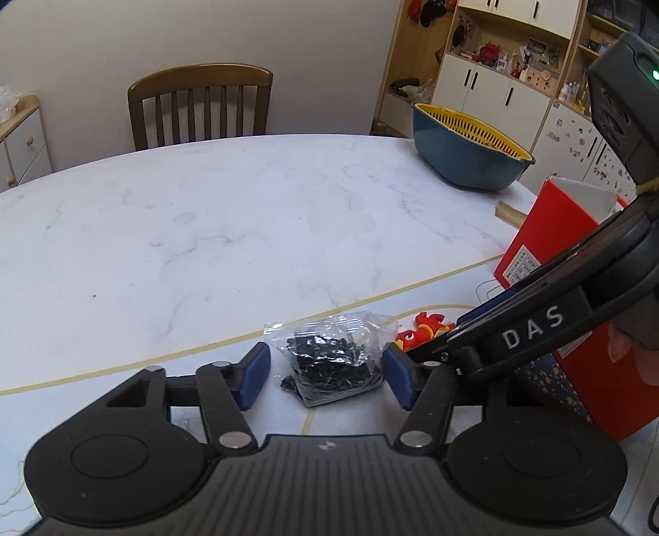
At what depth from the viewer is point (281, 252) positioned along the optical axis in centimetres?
23.7

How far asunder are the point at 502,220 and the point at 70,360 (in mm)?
456

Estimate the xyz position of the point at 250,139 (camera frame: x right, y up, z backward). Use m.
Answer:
(-0.107, 0.174, -0.384)

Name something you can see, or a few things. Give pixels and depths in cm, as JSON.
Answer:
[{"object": "wooden chair", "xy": [200, 76], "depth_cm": 73.3}, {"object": "keychain", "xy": [420, 330], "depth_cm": 19.1}, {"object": "yellow strainer", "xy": [466, 165], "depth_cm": 34.9}, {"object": "marble table", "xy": [247, 231], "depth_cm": 24.8}]

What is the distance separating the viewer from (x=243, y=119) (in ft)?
3.00

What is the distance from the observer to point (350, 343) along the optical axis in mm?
141

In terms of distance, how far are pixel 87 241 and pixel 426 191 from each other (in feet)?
1.21

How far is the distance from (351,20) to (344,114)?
1.318 ft

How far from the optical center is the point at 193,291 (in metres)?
0.20

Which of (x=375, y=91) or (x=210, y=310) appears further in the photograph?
(x=375, y=91)

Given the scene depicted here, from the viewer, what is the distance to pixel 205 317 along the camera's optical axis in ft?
0.60

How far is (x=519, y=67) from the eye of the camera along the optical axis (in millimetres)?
1639

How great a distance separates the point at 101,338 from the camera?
6.03 inches

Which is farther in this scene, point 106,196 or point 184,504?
point 106,196

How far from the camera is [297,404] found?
15.4 cm

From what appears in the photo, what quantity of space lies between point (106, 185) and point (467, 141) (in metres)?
0.41

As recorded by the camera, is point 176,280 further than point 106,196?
No

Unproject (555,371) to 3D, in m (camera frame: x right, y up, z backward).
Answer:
(0.186, -0.084, -0.193)
